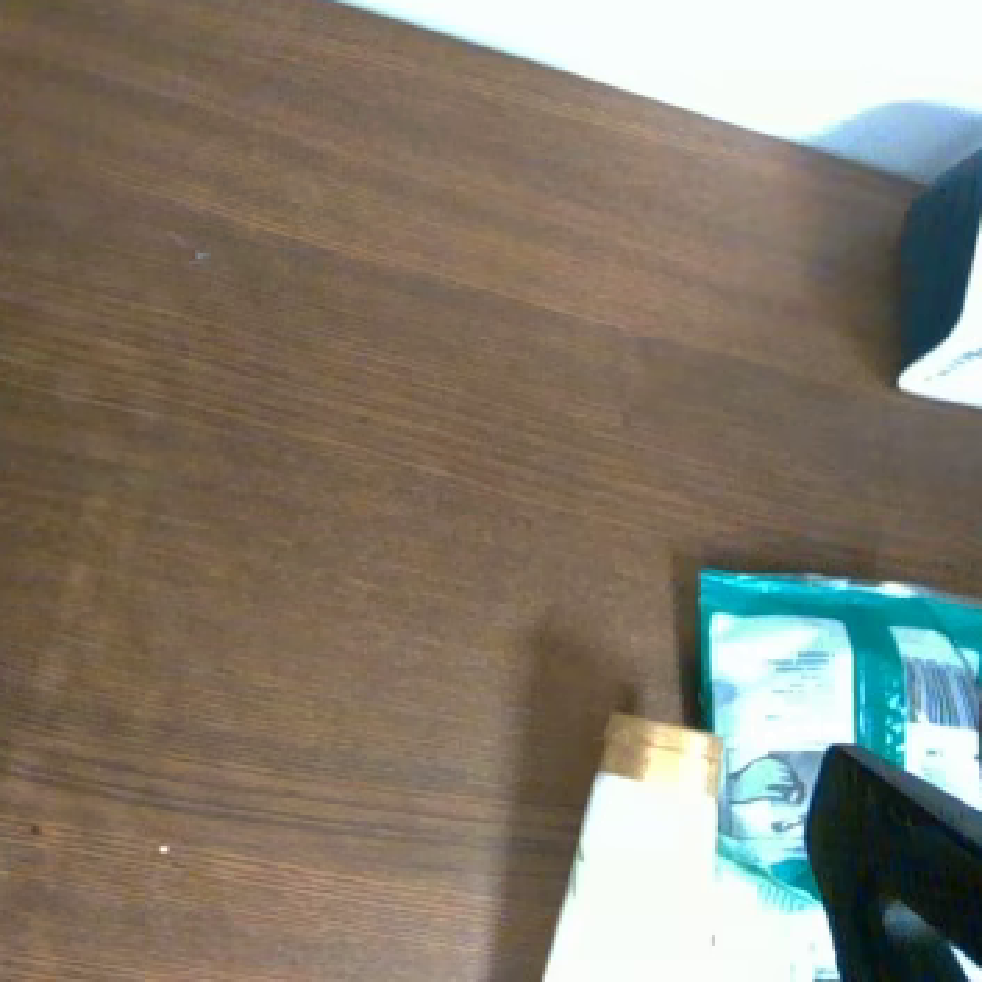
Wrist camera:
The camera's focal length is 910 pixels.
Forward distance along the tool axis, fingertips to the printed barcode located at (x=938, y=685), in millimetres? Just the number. 252
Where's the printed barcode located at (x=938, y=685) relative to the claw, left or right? right
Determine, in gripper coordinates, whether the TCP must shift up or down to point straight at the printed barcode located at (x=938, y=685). down
